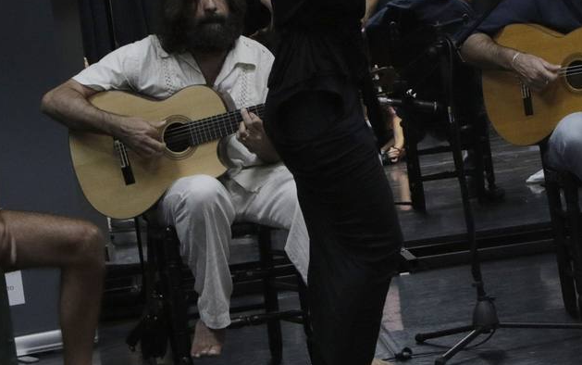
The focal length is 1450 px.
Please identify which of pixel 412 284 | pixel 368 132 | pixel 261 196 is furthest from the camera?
pixel 412 284

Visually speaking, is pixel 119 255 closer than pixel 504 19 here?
No

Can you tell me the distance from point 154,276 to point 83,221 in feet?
2.53

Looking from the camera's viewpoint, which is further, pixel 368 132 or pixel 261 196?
pixel 261 196

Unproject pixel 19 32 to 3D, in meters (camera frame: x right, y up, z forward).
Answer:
(-0.96, 0.53, 5.22)

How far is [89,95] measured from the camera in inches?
181

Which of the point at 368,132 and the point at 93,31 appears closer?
the point at 368,132

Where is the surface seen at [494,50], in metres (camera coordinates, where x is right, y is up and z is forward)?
(0.66, 0.43, 4.67)

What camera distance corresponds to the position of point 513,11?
4743mm

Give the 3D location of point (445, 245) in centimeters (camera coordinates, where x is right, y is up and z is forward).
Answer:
(66, -27, 621)

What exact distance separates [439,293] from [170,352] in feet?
3.73

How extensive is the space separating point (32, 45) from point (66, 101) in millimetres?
765

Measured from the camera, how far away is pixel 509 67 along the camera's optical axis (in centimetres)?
462

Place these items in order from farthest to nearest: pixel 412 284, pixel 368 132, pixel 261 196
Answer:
1. pixel 412 284
2. pixel 261 196
3. pixel 368 132

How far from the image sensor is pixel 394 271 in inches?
134

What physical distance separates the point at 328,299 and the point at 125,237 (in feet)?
9.94

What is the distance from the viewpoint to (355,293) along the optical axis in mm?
3344

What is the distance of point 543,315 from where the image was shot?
4.82 meters

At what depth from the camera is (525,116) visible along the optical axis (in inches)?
184

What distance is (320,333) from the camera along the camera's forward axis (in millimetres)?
3418

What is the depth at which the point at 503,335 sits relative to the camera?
452 centimetres

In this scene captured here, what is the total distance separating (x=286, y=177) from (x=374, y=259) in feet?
3.67

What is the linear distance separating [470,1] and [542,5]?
146 centimetres
